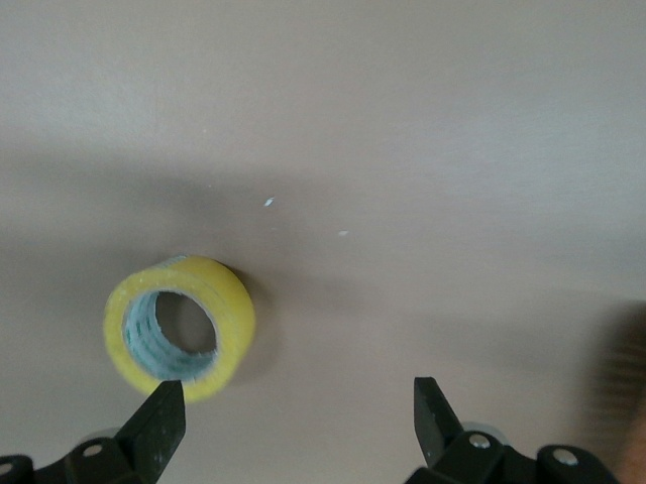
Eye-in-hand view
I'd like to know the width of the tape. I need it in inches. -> 4.6 inches
